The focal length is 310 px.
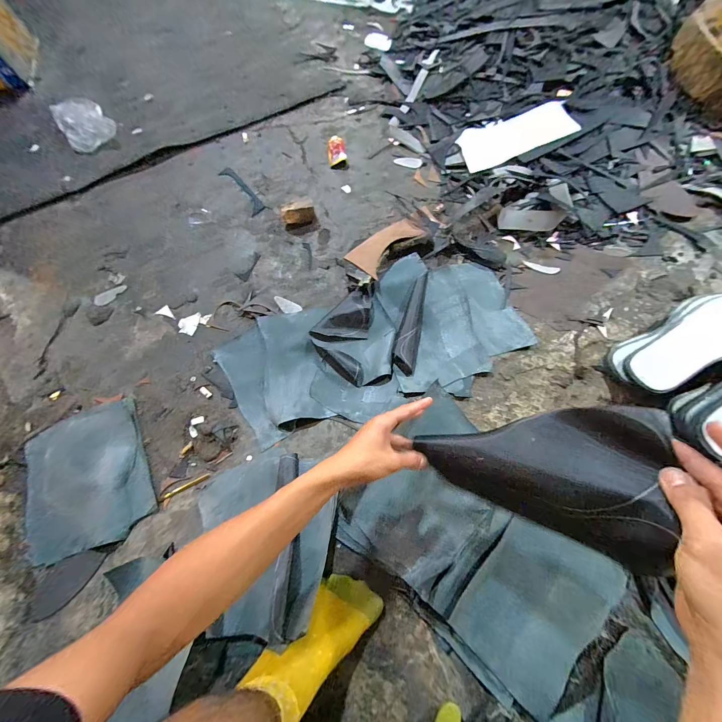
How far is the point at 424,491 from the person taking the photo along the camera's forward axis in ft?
1.69

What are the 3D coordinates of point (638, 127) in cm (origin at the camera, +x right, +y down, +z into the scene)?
(67.2, -56.5, 74.7)

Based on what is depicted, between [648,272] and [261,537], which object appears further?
[648,272]

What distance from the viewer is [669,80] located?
0.77m

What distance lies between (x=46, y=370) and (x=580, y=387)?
1085 millimetres

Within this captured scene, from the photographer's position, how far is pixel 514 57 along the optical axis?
837 mm

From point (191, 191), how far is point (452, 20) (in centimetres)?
94.0

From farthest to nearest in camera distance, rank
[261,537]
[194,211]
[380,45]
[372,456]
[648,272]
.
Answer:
[380,45] > [194,211] > [648,272] > [372,456] > [261,537]

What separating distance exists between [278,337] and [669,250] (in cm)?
86.4

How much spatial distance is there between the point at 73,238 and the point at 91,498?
1.973 feet

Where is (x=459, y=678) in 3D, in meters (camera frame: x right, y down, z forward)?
(0.145, 0.465, 0.451)

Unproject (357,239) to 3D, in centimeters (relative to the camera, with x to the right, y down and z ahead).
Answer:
(-0.9, -29.8, 76.0)

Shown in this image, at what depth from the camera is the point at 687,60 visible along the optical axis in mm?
753

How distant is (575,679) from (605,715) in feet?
0.13

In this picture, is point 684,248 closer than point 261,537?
No

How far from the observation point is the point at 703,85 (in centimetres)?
74.7

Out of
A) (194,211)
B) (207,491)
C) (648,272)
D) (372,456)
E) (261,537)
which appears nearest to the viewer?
(261,537)

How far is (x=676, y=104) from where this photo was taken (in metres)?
0.77

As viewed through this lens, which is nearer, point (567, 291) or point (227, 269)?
point (567, 291)

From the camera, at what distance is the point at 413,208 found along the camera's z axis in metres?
0.78

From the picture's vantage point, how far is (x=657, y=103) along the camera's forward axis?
2.472 ft

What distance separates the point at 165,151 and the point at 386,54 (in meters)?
0.72

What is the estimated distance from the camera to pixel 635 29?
2.550 ft
